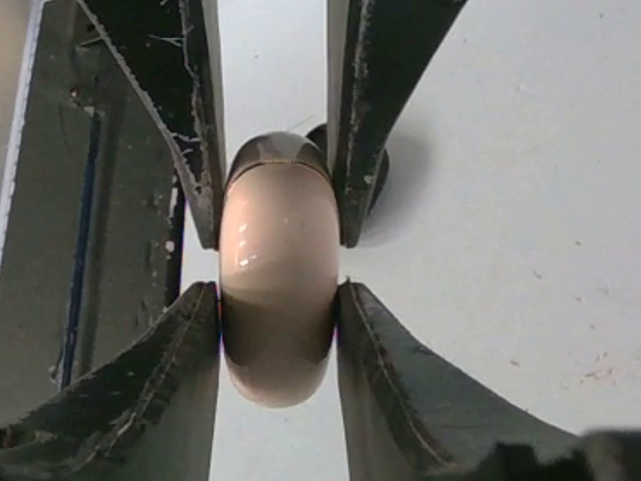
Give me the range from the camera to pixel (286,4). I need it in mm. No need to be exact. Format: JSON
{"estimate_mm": 391}
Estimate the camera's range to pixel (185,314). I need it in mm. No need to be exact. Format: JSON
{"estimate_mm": 120}
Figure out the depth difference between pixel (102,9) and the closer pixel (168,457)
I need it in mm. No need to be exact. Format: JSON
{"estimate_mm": 23}
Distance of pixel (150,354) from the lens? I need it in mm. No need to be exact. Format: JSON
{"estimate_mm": 102}
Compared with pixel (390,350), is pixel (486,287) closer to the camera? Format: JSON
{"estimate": false}
